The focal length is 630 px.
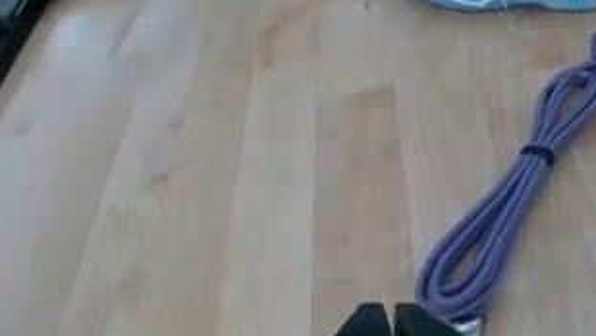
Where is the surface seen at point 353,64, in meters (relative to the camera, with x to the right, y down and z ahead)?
(0.036, -0.064, 0.399)

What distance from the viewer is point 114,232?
368mm

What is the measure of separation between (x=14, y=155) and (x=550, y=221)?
1.262 ft

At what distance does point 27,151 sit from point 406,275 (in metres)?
0.322

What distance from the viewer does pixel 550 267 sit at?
0.249 meters

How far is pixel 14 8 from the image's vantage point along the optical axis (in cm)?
63.7

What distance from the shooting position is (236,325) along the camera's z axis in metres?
0.287

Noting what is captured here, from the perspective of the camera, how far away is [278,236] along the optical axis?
0.318 metres

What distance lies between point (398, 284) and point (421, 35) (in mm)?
185

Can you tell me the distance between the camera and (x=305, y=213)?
1.057 ft

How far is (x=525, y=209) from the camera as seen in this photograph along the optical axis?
0.265 metres

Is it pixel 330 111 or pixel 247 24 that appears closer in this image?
pixel 330 111

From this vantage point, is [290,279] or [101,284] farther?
[101,284]

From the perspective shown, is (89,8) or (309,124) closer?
(309,124)

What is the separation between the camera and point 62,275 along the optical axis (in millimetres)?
359

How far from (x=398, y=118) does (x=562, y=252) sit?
12.6 cm

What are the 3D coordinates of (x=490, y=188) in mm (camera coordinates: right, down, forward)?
(91, 10, 289)

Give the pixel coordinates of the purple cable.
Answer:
(525, 178)
